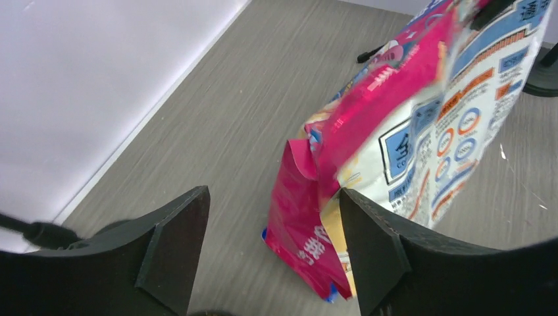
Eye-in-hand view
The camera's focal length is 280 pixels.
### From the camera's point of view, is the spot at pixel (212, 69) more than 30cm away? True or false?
true

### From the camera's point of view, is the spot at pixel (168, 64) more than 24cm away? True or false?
true

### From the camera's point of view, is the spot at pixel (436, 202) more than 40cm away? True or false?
false

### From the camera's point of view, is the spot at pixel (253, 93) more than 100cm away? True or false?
false

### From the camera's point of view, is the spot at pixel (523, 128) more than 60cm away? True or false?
false

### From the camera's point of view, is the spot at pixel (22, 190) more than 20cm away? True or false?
true

